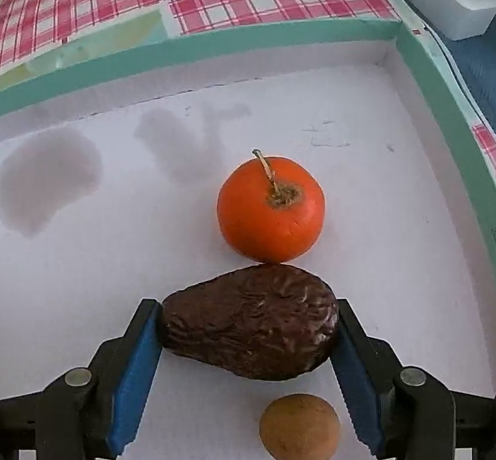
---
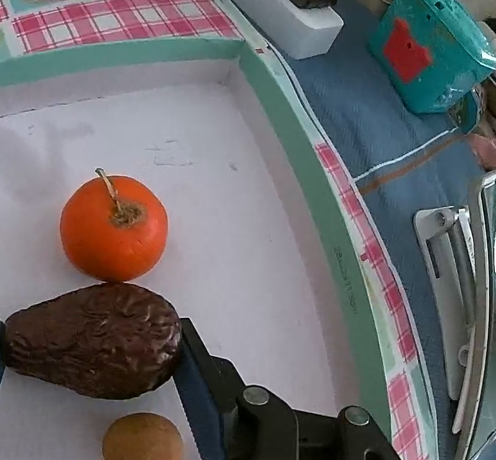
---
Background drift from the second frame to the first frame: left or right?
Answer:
right
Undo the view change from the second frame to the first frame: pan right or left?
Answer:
right
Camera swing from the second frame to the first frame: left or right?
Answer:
left
